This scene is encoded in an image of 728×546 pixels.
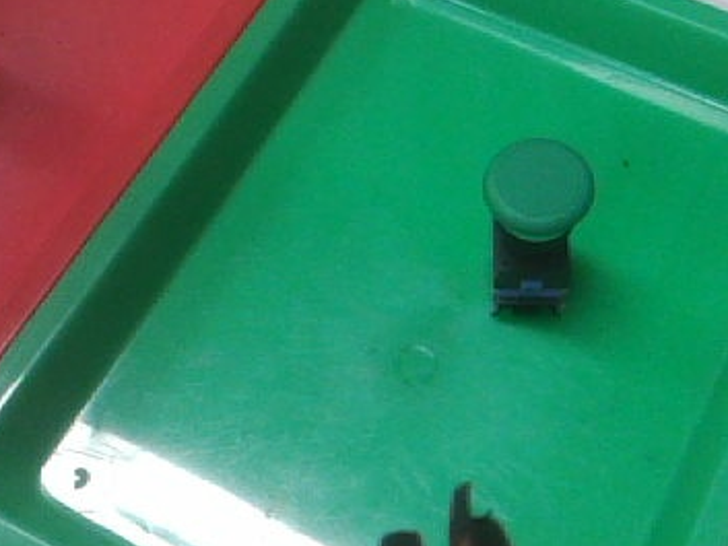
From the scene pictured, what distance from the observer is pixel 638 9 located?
43.4 centimetres

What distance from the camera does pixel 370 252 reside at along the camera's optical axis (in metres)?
0.420

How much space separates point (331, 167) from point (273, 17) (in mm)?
69

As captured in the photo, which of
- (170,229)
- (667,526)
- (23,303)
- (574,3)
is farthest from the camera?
(574,3)

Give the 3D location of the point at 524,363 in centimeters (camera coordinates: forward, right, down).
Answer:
(39.3, 6.3, 3.5)

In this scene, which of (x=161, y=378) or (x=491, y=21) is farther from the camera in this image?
(x=491, y=21)

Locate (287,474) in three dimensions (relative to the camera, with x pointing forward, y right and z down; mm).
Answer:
(379, -29, 76)

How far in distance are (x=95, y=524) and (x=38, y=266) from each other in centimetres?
10.0

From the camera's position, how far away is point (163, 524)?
0.373 m

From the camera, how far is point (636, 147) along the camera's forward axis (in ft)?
1.428

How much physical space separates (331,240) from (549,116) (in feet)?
0.367

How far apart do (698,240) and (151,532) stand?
0.244 m

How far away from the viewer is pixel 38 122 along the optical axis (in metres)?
0.457

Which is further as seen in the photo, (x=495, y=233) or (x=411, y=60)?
(x=411, y=60)

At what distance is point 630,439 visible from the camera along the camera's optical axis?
0.377 metres

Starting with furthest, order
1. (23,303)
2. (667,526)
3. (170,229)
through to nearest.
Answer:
1. (170,229)
2. (23,303)
3. (667,526)

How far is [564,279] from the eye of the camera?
14.84 inches

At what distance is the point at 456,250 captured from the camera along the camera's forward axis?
418mm

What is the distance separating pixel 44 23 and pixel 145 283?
149 millimetres

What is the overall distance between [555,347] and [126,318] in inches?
6.65

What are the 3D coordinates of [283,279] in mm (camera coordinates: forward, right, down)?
(416, -33, 3)

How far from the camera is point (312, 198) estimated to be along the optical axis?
433 mm

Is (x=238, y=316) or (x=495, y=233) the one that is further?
(x=238, y=316)
